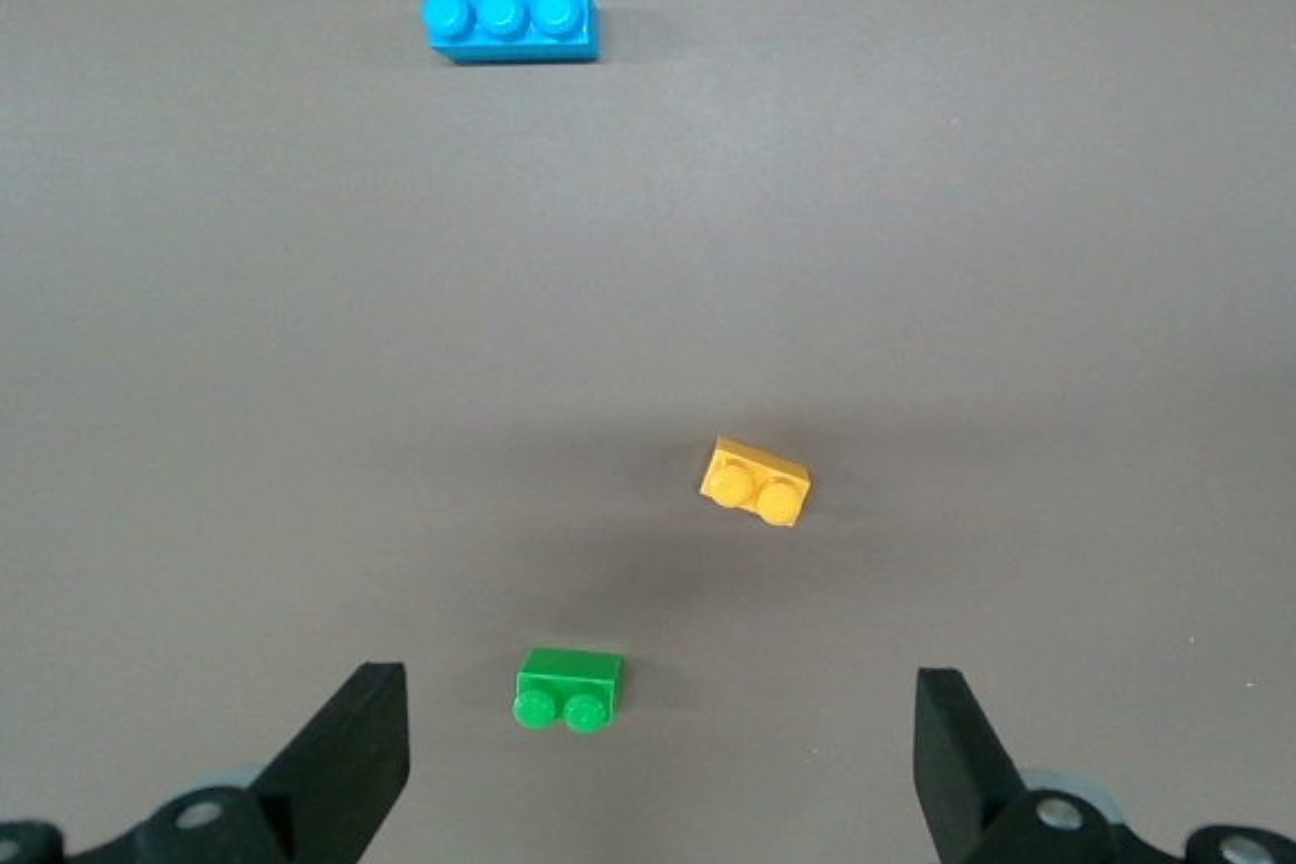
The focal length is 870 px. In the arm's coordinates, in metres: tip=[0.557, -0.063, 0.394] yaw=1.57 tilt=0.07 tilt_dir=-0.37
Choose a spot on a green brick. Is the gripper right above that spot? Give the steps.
Green brick: pixel (566, 684)
Spot straight below the gripper: (719, 362)
Error right in the picture ≈ -0.101 m
Error up in the picture ≈ -0.198 m
Picture right, in the arm's axes = (cos(yaw), sin(yaw)) = (cos(1.57), sin(1.57)) = (0.001, 1.000)
Picture up, in the arm's axes = (-sin(yaw), cos(yaw)) = (-1.000, 0.001)
Move = error right × picture right + error up × picture up = -0.101 × (0.001, 1.000) + (-0.198) × (-1.000, 0.001) = (0.198, -0.101) m
Target = tip + move = (0.557, -0.063) + (0.198, -0.101) = (0.755, -0.164) m
Length of the move = √(0.198² + (-0.101)²) = 0.222 m
Lined up (within 0.02 m)? 0.222 ≥ 0.02, so no
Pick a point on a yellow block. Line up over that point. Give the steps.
Yellow block: pixel (760, 484)
Spot straight below the gripper: (719, 362)
Error right in the picture ≈ 0.024 m
Error up in the picture ≈ -0.069 m
Picture right, in the arm's axes = (cos(yaw), sin(yaw)) = (cos(1.57), sin(1.57)) = (0.001, 1.000)
Picture up, in the arm's axes = (-sin(yaw), cos(yaw)) = (-1.000, 0.001)
Move = error right × picture right + error up × picture up = 0.024 × (0.001, 1.000) + (-0.069) × (-1.000, 0.001) = (0.069, 0.024) m
Target = tip + move = (0.557, -0.063) + (0.069, 0.024) = (0.626, -0.039) m
Length of the move = √(0.069² + 0.024²) = 0.073 m
Lined up before the move (within 0.02 m)? 0.073 ≥ 0.02, so no
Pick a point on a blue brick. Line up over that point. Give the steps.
Blue brick: pixel (493, 23)
Spot straight below the gripper: (719, 362)
Error right in the picture ≈ -0.121 m
Error up in the picture ≈ 0.203 m
Picture right, in the arm's axes = (cos(yaw), sin(yaw)) = (cos(1.57), sin(1.57)) = (0.001, 1.000)
Picture up, in the arm's axes = (-sin(yaw), cos(yaw)) = (-1.000, 0.001)
Move = error right × picture right + error up × picture up = -0.121 × (0.001, 1.000) + 0.203 × (-1.000, 0.001) = (-0.203, -0.121) m
Target = tip + move = (0.557, -0.063) + (-0.203, -0.121) = (0.354, -0.184) m
Length of the move = √((-0.203)² + (-0.121)²) = 0.236 m
Lined up before the move (within 0.02 m)? 0.236 ≥ 0.02, so no
